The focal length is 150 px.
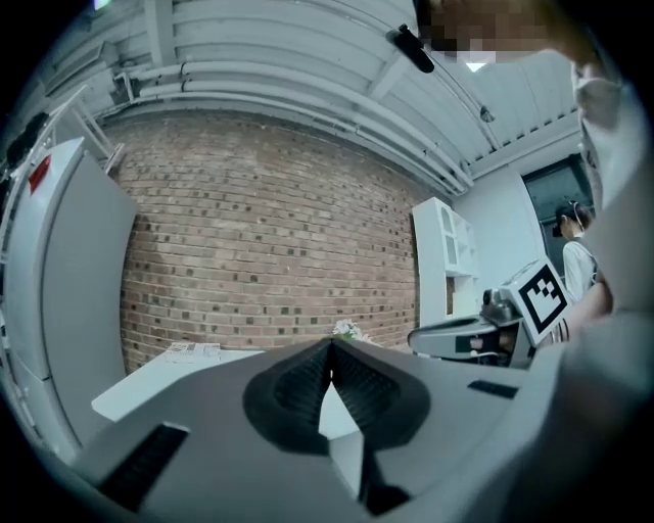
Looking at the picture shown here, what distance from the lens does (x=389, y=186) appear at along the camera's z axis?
1.39 meters

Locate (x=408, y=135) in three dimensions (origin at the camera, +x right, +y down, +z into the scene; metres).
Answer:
(0.827, -1.289, 1.182)

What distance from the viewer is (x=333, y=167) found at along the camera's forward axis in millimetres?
1155

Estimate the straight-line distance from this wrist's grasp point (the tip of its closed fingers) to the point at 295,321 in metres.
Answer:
0.83

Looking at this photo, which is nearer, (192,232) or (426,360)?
(426,360)

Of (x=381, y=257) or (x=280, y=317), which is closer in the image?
(x=280, y=317)

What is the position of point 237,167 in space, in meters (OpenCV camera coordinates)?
(-0.598, -0.645, 0.854)

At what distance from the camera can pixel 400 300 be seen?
1199 mm

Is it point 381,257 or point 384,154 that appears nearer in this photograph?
point 381,257

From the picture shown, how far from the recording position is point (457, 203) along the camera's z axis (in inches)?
73.43

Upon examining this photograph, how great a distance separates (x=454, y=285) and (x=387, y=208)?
1.19 metres

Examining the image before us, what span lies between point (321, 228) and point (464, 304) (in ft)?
5.48

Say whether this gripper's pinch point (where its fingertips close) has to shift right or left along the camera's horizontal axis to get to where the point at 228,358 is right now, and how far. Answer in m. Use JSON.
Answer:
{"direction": "left", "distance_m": 0.479}

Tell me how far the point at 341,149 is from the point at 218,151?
40.72 inches

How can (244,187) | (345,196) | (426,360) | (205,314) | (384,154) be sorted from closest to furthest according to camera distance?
(426,360)
(205,314)
(244,187)
(345,196)
(384,154)

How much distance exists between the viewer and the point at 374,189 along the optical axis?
1288 millimetres

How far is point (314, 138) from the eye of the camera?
44.80 inches

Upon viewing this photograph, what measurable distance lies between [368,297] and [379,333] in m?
0.30

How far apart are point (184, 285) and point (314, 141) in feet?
4.71

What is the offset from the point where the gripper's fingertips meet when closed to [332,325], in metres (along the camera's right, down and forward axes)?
(0.032, 0.351, 0.834)

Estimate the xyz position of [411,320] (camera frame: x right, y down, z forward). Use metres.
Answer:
(0.757, 0.517, 1.223)

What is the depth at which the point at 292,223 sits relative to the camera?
37.36 inches

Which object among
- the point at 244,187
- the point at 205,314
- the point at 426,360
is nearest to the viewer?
the point at 426,360

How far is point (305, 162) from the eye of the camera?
1056 millimetres

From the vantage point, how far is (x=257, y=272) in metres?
0.82

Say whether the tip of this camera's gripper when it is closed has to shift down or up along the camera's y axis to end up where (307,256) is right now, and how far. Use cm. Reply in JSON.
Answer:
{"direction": "up", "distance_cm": 8.8}

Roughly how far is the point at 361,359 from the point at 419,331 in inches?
5.31
